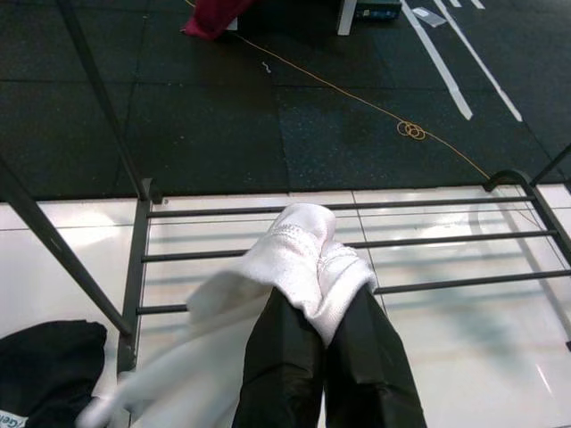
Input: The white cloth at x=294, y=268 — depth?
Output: Maybe 8.1 centimetres.
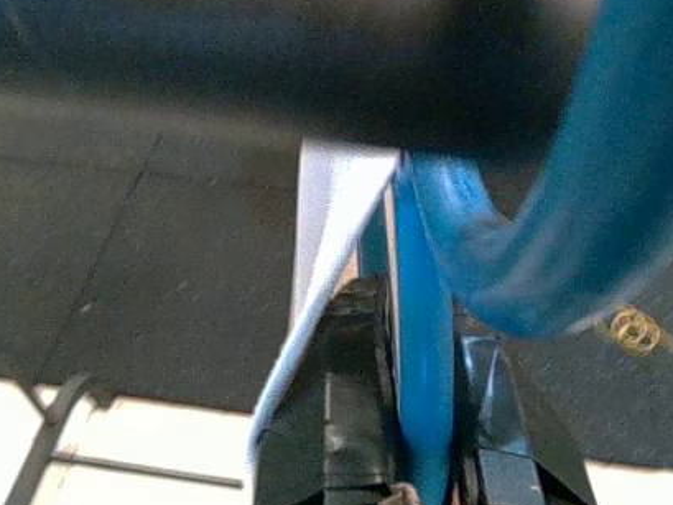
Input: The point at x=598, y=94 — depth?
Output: Maybe 5.2 centimetres.
